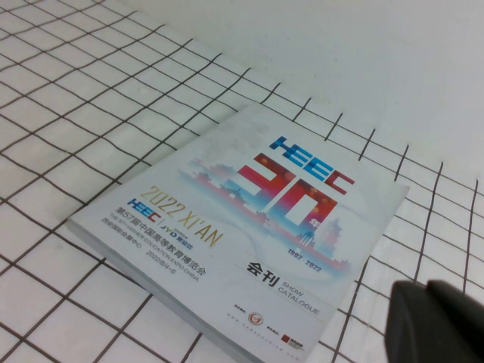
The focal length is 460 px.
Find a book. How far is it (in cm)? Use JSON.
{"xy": [249, 228], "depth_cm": 41.6}
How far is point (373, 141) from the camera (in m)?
0.606
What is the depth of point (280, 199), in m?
0.457
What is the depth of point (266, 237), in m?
0.414
